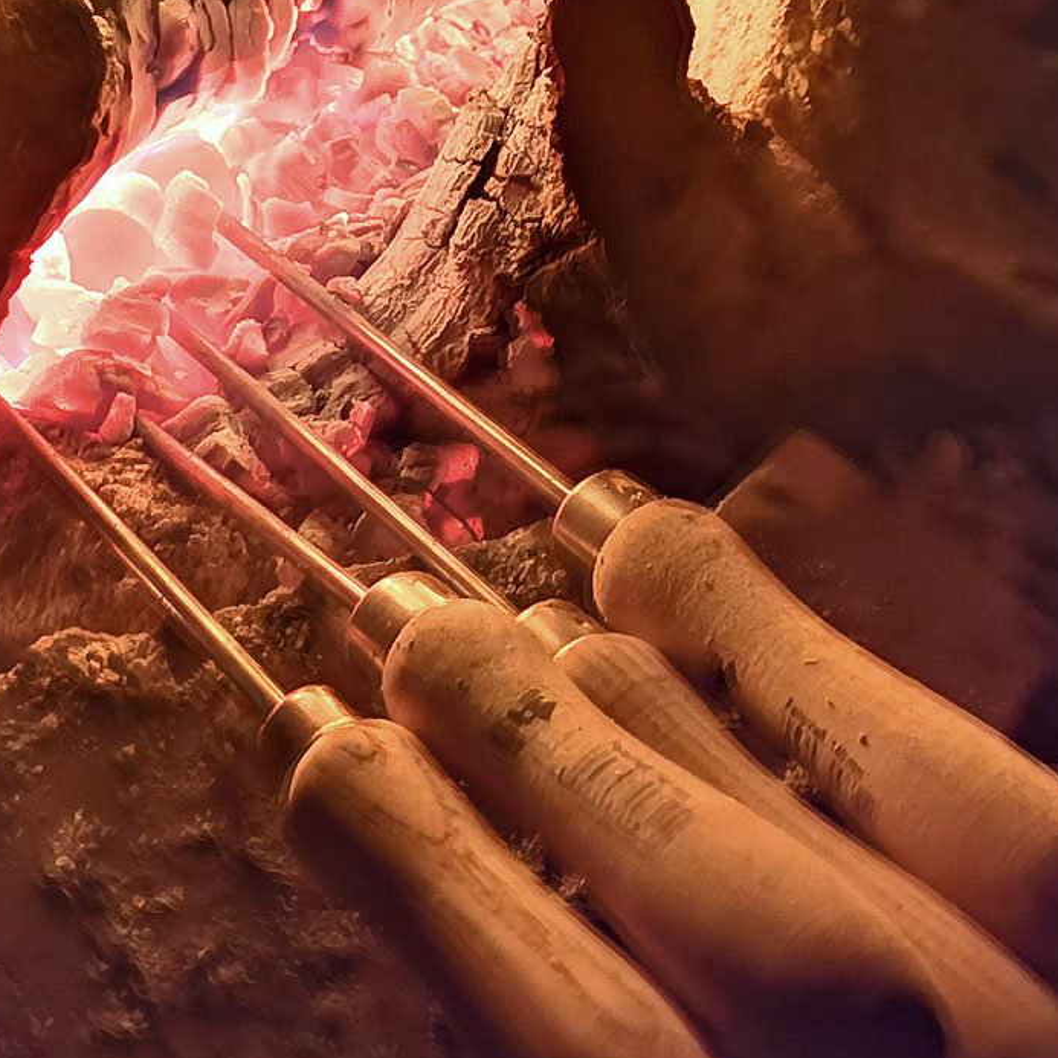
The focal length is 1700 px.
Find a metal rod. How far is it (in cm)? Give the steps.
Location: (403, 367)
Edge pixels: (220, 219), (564, 496)
Apparent size = √((564 − 220)² + (496 − 219)²) = 442 px
Actual size ≈ 9.8 cm
Distance from the camera = focal length × actual size ÷ apparent size = 1700 × 9.8 ÷ 442 = 37.7 cm
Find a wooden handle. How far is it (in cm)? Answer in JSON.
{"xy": [892, 753], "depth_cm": 28.2}
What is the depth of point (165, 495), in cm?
38.4
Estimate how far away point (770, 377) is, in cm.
36.5
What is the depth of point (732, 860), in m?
0.27
